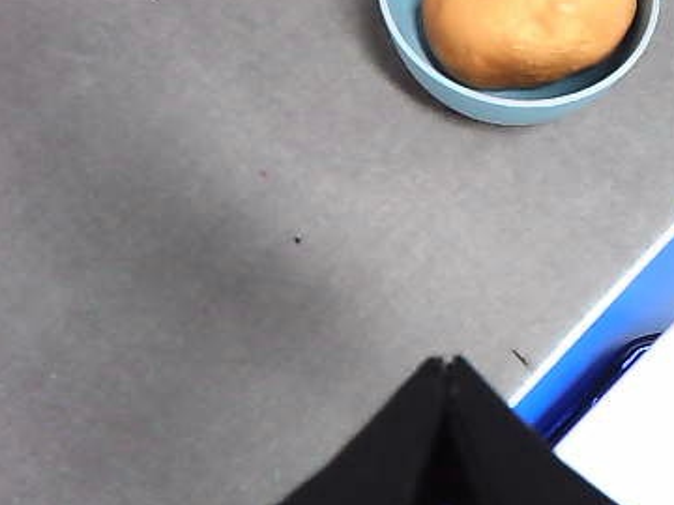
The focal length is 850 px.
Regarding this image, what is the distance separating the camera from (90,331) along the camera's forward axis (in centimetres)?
37.0

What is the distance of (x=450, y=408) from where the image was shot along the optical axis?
111mm

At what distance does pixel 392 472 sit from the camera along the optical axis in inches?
3.72

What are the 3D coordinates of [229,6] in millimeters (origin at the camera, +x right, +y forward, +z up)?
(-52, 416, 119)

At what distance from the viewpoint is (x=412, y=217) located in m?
0.38

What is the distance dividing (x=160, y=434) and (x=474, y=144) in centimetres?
18.2

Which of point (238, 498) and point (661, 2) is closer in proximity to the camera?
point (238, 498)

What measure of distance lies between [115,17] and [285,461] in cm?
22.4

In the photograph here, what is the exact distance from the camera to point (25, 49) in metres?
0.41

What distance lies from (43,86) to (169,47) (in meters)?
0.06

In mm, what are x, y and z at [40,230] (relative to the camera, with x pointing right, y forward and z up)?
(-126, 386, 10)

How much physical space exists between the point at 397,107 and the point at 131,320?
150 millimetres

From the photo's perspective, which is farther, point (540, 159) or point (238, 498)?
point (540, 159)

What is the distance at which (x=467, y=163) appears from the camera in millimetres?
382

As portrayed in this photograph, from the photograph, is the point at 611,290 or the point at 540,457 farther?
the point at 611,290

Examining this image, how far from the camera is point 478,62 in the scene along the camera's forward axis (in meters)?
0.36

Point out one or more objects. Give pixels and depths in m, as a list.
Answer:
- bowl [410,45]: 0.378 m
- potato [528,12]: 0.340 m

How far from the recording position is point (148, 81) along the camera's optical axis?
40.6 cm
